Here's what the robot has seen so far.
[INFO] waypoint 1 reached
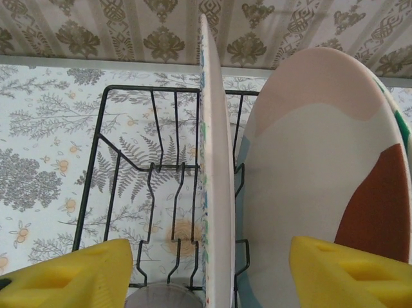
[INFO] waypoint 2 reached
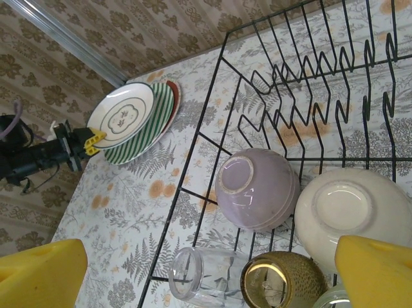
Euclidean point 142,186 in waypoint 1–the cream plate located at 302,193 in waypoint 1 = 23.1 cm
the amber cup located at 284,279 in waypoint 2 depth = 21.1 cm
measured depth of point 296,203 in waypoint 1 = 18.1 cm
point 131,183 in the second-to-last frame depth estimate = 34.5 cm
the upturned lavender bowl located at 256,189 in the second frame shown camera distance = 29.1 cm
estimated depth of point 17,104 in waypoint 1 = 38.0 cm
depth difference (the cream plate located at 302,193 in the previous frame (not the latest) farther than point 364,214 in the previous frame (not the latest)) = 5.6 cm
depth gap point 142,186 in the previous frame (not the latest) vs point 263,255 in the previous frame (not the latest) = 12.2 cm
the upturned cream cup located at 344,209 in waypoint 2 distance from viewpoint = 22.4 cm
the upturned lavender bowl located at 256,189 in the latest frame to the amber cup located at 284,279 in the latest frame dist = 10.4 cm
